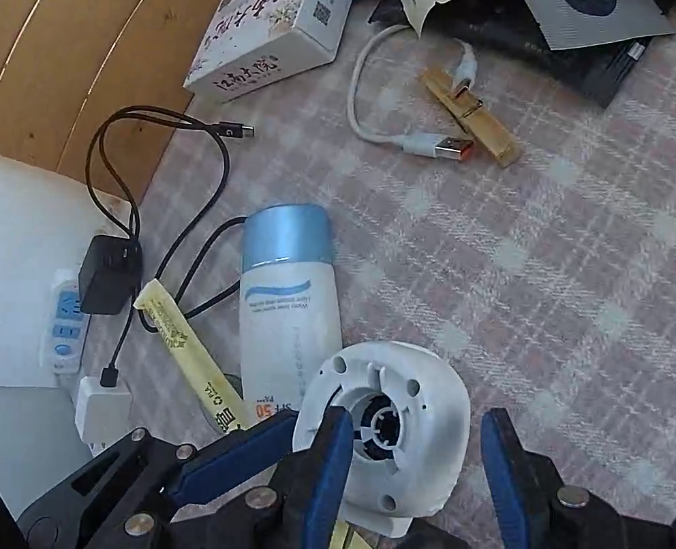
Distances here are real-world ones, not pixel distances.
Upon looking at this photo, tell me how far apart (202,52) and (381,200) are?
19.0cm

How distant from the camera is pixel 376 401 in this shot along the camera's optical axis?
0.134 m

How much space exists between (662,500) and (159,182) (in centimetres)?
38.5

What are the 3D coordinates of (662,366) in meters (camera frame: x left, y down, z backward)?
(-0.107, 0.029, -0.107)

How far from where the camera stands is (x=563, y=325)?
131 mm

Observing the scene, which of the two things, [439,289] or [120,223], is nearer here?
[439,289]

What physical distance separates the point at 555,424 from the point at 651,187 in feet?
0.308

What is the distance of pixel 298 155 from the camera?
0.746ft

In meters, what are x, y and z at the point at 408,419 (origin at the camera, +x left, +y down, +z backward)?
(-0.020, 0.042, -0.116)

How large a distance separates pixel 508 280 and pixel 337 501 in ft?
0.330

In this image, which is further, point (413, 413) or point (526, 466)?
point (413, 413)

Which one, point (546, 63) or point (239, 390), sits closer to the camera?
point (546, 63)

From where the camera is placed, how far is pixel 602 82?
12.7 cm

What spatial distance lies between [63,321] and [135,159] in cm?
18.5

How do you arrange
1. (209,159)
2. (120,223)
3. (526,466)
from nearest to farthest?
(526,466) < (209,159) < (120,223)

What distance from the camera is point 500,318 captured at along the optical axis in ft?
0.480

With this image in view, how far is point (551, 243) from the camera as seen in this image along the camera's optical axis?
0.455ft

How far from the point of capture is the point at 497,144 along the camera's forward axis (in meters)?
0.145

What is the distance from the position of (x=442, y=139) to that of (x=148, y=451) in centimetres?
17.4

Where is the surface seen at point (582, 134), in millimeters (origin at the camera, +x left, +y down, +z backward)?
(-92, -57, -136)

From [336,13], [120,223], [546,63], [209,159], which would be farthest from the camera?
[120,223]

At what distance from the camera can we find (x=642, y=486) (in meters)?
0.102

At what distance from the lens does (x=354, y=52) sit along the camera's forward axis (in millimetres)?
217
